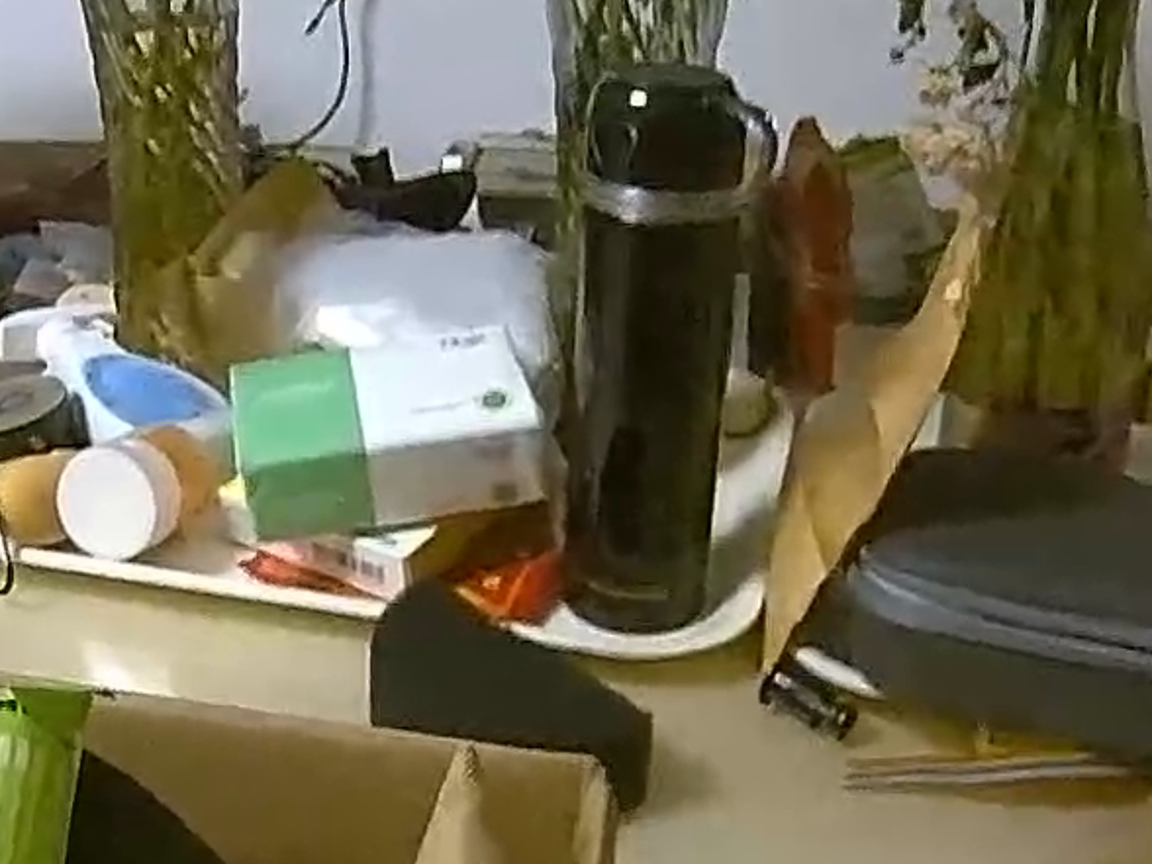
- approx. length of the box at (377, 439): 13.1 cm
- the box at (377, 439) depth estimate: 62.9 cm
